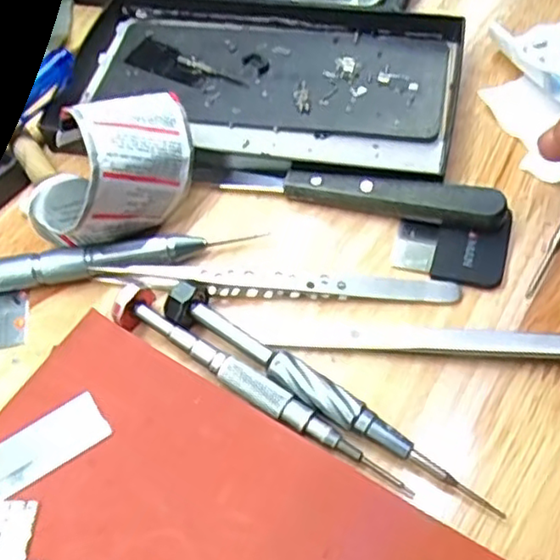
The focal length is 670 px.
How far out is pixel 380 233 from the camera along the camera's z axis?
0.265 m

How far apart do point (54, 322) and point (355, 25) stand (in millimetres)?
192

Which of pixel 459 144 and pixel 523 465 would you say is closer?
pixel 523 465

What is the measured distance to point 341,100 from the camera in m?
0.300

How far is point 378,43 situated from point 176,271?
152 mm

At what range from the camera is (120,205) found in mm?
242

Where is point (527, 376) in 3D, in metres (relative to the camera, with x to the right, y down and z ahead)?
(0.084, 0.033, 0.228)

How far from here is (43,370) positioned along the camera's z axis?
9.24 inches

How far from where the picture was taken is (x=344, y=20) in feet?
1.046

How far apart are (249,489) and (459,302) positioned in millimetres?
101

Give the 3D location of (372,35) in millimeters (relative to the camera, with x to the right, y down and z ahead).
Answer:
(43, -115, 320)

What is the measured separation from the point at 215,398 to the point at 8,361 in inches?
3.19

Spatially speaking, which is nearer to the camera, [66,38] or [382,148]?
[382,148]

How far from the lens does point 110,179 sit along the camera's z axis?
0.772 feet

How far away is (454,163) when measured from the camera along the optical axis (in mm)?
282

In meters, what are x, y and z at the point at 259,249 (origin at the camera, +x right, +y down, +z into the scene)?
(-0.008, -0.012, 0.262)

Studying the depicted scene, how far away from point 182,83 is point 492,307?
17.2cm

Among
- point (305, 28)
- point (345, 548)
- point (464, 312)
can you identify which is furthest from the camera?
point (305, 28)

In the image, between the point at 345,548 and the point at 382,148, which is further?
the point at 382,148

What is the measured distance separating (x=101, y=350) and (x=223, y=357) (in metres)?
0.043

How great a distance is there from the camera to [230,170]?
28.3 cm

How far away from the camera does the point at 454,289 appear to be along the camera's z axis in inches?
9.70

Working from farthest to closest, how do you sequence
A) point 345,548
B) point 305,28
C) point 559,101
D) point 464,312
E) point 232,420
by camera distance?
point 305,28 > point 559,101 > point 464,312 > point 232,420 > point 345,548
